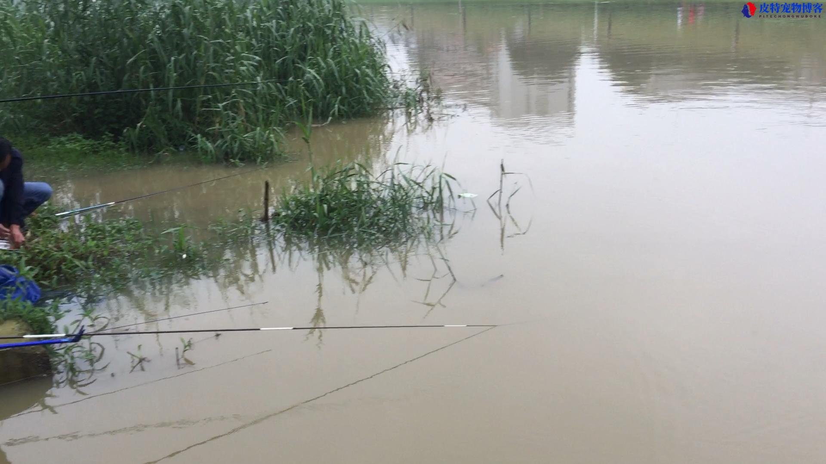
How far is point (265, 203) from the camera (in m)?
4.883
